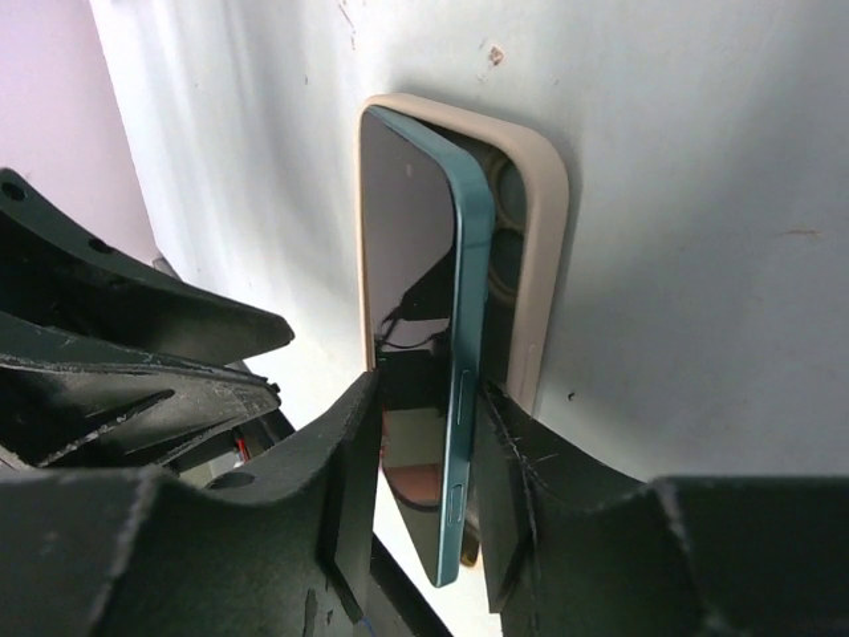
<question>What is the remaining forward travel for the fingers to reach the phone at (426, 198), in m?</question>
<answer>roughly 0.018 metres</answer>
<question>Gripper pointing at the phone at (426, 198) with under 0.032 metres of offset from its axis? Reply YES or NO.</question>
<answer>NO</answer>
